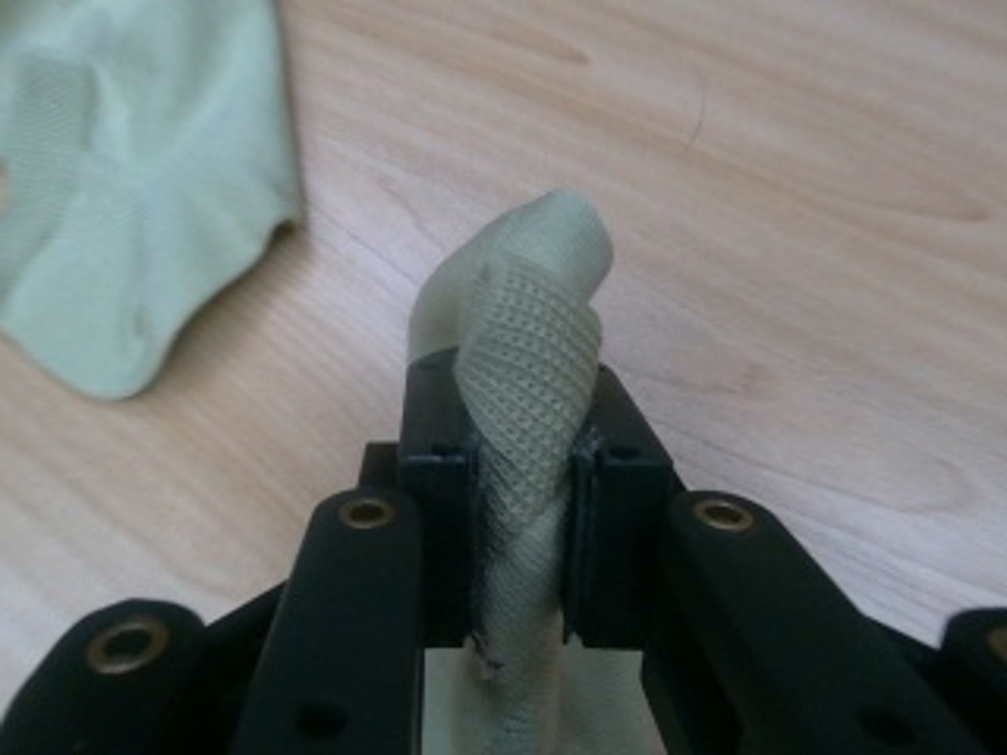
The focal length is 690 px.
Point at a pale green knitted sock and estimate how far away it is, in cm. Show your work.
Location: (114, 92)
Opposite edges: (8, 200), (297, 180)
Apparent size = √((297 - 8)² + (200 - 180)²) = 290 px
True size ≈ 7.1 cm
Distance = focal length · true size / apparent size = 690 · 7.1 / 290 = 16.9 cm
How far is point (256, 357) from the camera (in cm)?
15.4
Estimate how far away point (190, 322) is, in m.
0.158
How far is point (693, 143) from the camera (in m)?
0.166
